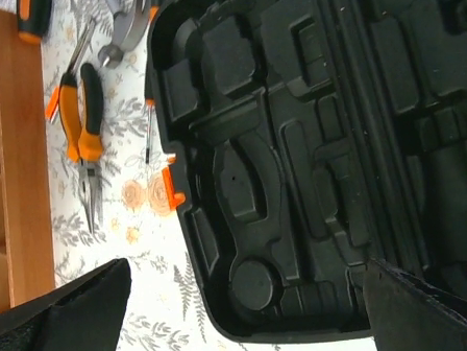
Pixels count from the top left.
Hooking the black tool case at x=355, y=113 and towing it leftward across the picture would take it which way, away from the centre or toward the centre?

toward the centre

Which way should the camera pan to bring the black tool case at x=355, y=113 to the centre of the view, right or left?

right

